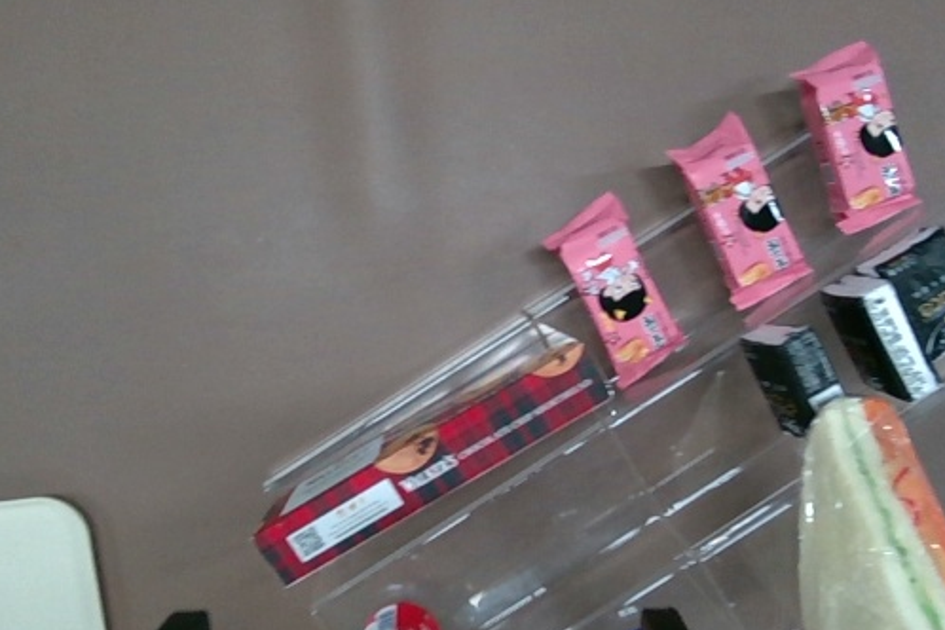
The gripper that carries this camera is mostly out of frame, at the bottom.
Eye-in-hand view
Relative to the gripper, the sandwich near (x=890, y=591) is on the right.
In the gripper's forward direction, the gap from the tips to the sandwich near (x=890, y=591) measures 18.5 cm.
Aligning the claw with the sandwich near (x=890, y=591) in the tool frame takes 20.6 cm to the right and 7.9 cm down.
